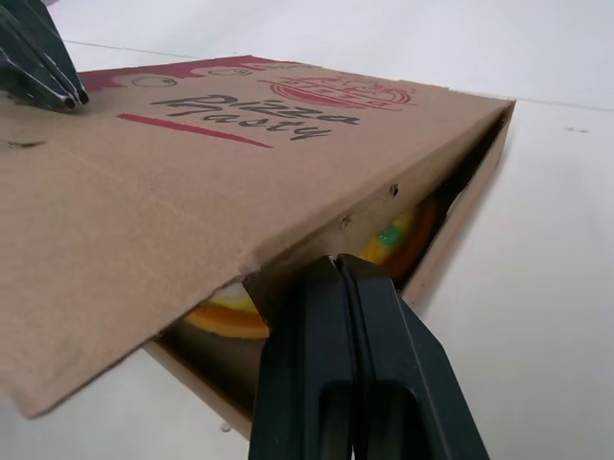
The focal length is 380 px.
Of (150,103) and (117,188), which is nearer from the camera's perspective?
(117,188)

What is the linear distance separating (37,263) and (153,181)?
2.8 cm

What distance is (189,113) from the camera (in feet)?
0.435

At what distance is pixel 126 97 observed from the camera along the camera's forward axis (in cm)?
14.3

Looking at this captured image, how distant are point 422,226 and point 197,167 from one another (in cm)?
12.0

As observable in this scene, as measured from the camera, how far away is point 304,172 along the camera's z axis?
0.089m

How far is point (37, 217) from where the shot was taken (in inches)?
2.78

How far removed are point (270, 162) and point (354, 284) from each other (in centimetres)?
3.9

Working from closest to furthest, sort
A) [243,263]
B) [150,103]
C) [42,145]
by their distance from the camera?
1. [243,263]
2. [42,145]
3. [150,103]

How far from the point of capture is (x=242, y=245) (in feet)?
0.206

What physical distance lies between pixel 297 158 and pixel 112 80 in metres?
0.116

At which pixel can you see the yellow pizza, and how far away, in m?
(226, 316), 0.141 m

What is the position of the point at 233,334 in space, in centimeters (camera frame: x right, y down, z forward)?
(-2.8, 3.9, 14.1)

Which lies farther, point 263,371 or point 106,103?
point 106,103

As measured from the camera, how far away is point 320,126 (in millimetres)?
128

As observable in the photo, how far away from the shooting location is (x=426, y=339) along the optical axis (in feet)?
0.214

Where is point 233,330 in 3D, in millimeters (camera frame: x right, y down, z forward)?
(-28, 37, 140)

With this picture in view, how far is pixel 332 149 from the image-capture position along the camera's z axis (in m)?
0.106
